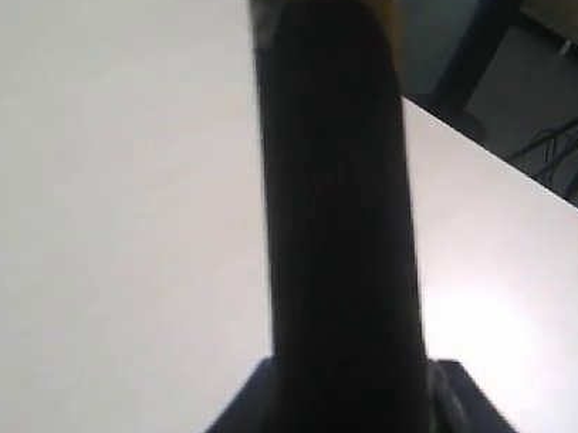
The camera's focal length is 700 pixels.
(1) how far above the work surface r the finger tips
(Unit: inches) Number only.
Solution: 7.0
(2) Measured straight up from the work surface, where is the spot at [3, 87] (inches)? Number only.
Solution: 0.0
